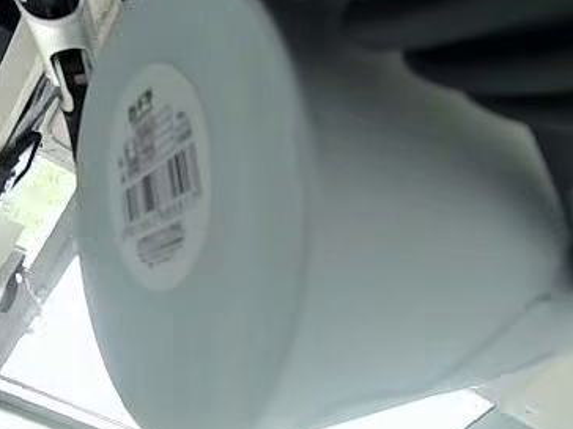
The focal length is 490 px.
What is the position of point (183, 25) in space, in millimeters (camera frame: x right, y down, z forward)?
(-15, -28, 71)

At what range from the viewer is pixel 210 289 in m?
0.07

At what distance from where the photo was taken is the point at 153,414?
0.08 metres

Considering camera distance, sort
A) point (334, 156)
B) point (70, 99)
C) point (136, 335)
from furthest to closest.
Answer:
point (70, 99) > point (136, 335) > point (334, 156)

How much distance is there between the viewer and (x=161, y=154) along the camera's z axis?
0.08m

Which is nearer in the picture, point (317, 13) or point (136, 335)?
point (317, 13)

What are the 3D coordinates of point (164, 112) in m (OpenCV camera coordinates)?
(-0.020, -0.016, 0.076)

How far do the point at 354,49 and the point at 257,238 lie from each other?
0.089 ft

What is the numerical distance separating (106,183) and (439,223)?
0.198 ft

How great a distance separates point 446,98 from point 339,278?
1.19 inches

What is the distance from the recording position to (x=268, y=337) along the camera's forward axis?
0.210 feet

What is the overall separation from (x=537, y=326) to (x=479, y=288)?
0.02m

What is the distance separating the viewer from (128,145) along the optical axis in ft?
0.28

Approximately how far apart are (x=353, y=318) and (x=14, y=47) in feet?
2.65

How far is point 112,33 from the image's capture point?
8.7 centimetres

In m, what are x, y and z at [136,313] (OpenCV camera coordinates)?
(-0.027, 0.018, 0.086)

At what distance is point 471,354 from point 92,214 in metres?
0.07

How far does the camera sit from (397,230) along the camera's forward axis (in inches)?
2.65

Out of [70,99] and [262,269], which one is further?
[70,99]

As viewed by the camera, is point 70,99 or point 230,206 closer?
point 230,206

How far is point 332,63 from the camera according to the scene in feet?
0.20

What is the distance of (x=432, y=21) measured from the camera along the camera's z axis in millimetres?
54

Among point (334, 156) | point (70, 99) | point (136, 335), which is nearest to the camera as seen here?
point (334, 156)
